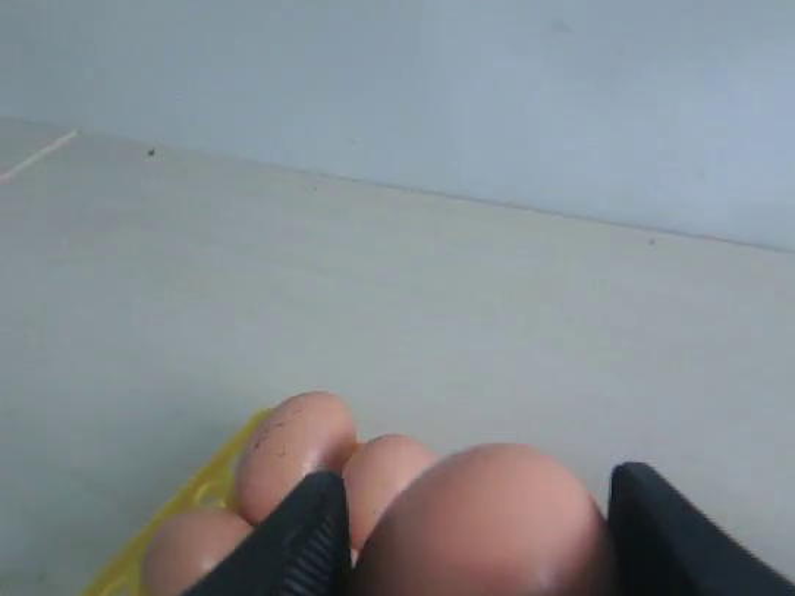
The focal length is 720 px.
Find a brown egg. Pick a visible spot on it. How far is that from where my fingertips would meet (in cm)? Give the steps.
Where the fingertips would meet: pixel (476, 523), depth ≈ 12.0 cm
Brown egg: pixel (484, 584), depth ≈ 9.0 cm
Ahead = object depth - fingertip depth = 9.0 - 12.0 = -3.0 cm
Right of the fingertips ≈ 0.1 cm
Down from the fingertips ≈ -0.1 cm
Distance = √(ahead² + right² + down²) = √((-3.0)² + 0.1² + (-0.1)²) = 3.0 cm
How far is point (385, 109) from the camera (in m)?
0.482
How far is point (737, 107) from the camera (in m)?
0.367
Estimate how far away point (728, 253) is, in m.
0.407
